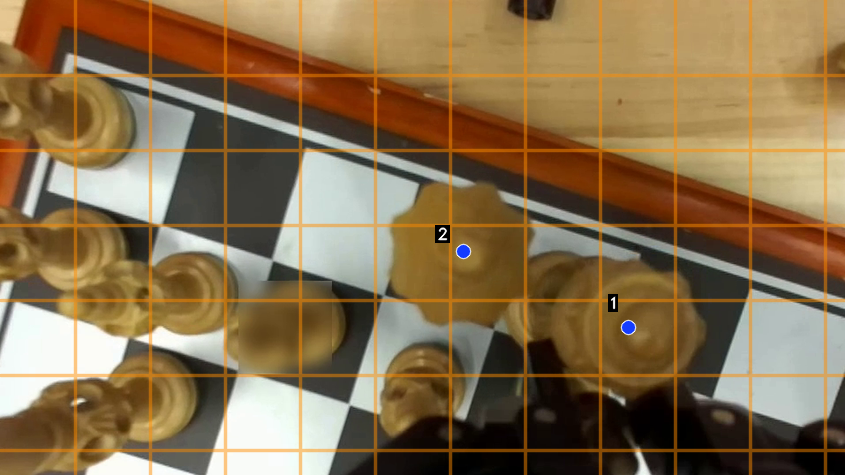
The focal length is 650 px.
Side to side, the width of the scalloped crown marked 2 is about 0.024 m.
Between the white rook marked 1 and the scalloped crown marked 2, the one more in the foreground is the scalloped crown.
